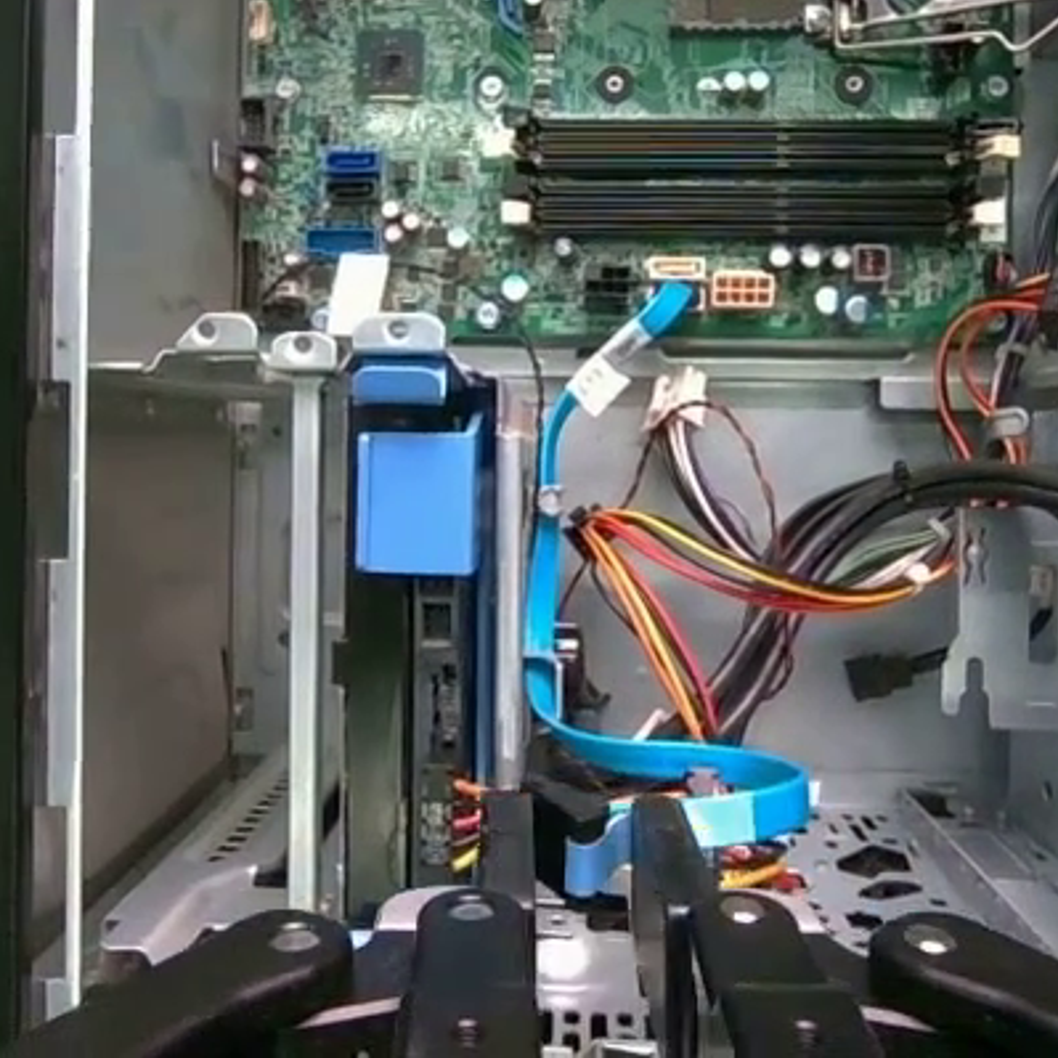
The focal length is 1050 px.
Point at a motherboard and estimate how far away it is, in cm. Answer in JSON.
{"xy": [555, 78], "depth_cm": 33.4}
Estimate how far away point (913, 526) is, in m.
0.32
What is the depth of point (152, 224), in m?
0.27
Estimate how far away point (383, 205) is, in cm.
33.5
